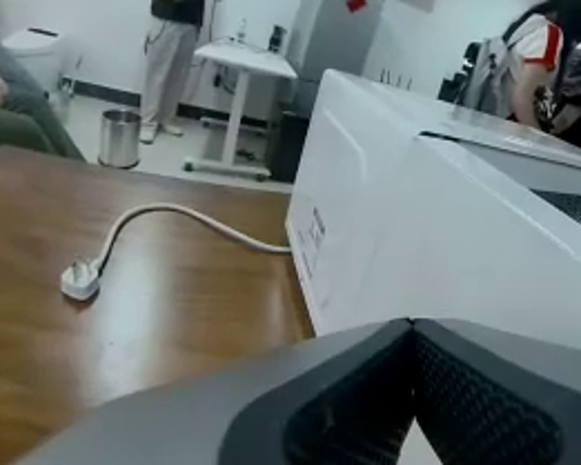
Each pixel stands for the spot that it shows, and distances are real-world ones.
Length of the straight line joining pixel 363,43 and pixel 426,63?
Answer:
0.84 m.
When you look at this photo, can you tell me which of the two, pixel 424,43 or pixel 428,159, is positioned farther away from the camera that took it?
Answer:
Pixel 424,43.
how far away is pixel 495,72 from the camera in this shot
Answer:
0.92 m.
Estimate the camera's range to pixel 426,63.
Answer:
2.70 m.
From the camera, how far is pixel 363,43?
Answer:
2.28 m.
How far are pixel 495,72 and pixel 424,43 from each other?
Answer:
2.11 m.
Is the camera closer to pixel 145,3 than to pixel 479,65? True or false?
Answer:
False.
